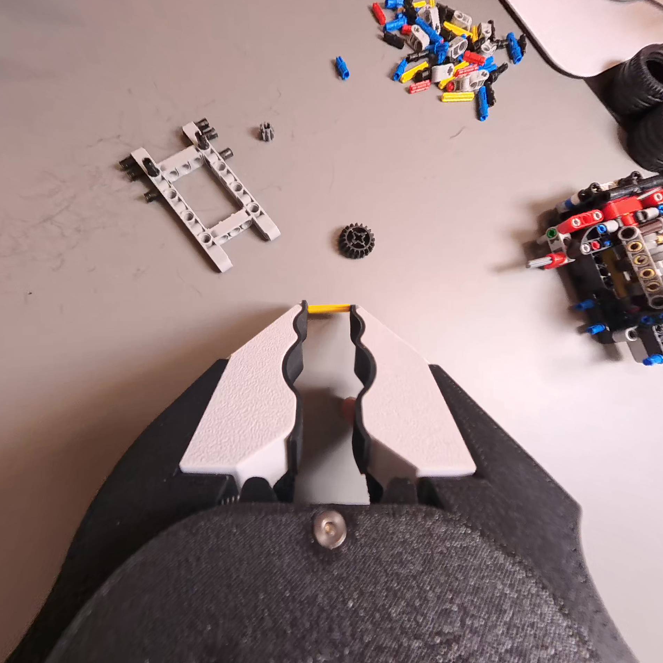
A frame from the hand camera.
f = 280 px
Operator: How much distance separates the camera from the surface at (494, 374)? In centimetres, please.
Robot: That's 16.9 cm.
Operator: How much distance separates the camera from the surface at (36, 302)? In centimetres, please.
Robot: That's 14.5 cm.
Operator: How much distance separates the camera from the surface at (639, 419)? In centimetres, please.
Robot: That's 17.4 cm.
